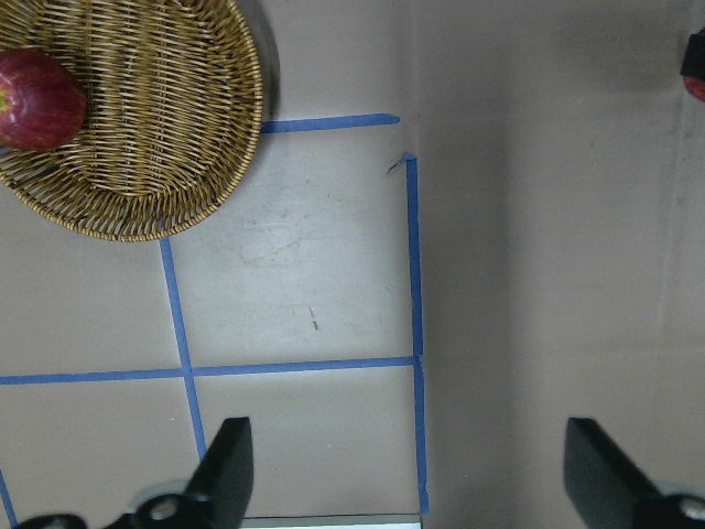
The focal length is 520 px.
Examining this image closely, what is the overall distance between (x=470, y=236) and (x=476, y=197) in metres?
0.037

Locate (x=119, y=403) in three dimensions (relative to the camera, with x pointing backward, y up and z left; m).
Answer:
(-0.556, -0.152, 0.263)

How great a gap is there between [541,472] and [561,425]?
62 millimetres

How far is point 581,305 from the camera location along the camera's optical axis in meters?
0.510

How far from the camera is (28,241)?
0.500m

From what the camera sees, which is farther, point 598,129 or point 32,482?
point 32,482

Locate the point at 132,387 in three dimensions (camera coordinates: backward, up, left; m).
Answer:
(-0.549, -0.132, 0.245)

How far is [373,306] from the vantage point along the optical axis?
51.5cm

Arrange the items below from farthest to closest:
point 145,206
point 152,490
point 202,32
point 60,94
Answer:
point 152,490 > point 145,206 > point 202,32 > point 60,94

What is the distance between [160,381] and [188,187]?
0.217 metres

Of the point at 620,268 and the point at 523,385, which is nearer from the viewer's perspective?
the point at 620,268

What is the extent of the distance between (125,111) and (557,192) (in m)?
0.398

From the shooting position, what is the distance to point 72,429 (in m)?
0.568

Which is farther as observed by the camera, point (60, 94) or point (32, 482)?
point (32, 482)

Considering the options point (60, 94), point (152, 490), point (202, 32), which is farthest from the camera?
point (152, 490)

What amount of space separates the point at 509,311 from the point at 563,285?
0.188 feet

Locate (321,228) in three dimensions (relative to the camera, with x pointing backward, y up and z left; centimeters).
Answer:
(-49.1, 3.4, 3.9)

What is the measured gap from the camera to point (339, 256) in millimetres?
500

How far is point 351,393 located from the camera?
0.546 meters

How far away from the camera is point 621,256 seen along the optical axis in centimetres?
49.3

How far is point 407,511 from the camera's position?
0.591m

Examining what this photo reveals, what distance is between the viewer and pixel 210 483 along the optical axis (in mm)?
110

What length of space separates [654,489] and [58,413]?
2.016 ft
